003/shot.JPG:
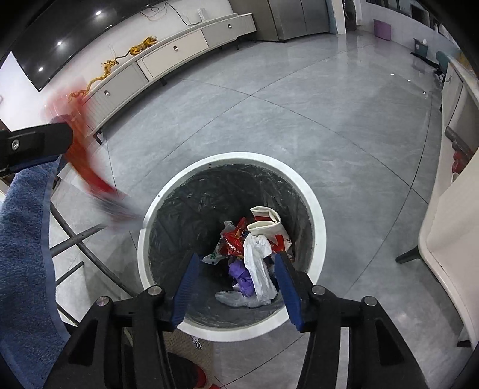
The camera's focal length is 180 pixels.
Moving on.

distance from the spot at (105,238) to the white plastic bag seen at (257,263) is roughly 69.8cm
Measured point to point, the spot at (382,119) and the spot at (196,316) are 90.0cm apart.
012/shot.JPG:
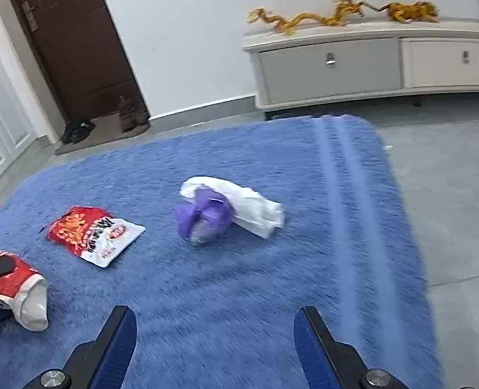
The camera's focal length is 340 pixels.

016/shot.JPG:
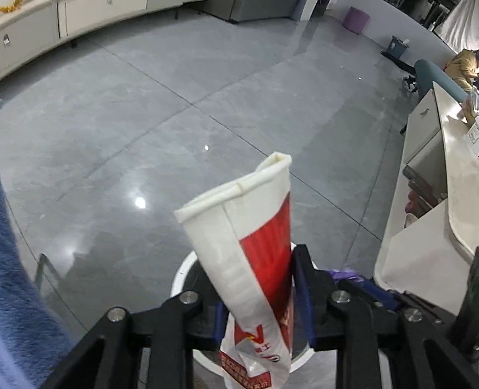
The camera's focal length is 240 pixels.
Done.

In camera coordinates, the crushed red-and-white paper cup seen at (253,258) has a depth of 8.2cm.
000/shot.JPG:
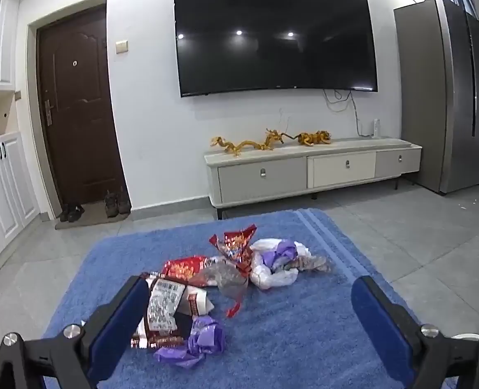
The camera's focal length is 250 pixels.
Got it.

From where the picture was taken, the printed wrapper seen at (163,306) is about 28.7cm away.
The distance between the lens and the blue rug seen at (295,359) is 25.5cm.
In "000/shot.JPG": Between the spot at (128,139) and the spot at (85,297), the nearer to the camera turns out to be the spot at (85,297).
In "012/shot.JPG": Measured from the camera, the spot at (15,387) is 19.5cm away.
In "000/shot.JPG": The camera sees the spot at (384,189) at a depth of 191.2cm.
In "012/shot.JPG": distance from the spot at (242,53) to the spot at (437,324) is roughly 137.9cm
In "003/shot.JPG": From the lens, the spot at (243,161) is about 25.7cm away.
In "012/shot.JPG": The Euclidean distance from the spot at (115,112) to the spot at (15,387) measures 237.5cm.
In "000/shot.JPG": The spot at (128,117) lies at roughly 154.8cm from the camera.
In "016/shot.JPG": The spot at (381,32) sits 245.5cm from the camera.
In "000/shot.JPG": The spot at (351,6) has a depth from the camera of 146.7cm.
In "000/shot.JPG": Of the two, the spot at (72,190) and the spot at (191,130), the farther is the spot at (72,190).
